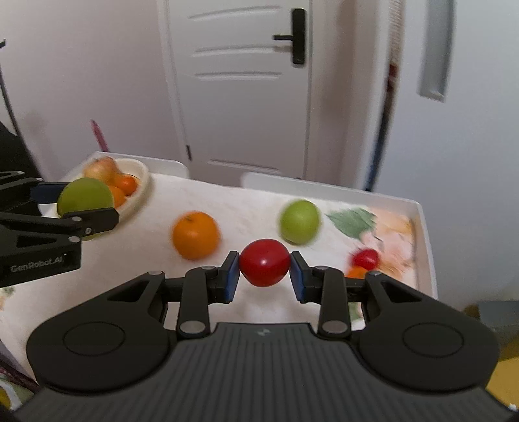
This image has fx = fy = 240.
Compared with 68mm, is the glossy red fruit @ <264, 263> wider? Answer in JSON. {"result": false}
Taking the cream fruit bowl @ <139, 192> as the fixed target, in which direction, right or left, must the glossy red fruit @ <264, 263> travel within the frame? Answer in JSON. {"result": "left"}
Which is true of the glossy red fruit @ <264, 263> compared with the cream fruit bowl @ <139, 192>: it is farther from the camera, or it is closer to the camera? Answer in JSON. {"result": "closer"}
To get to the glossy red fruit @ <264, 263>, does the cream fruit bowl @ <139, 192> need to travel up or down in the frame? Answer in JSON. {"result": "down"}
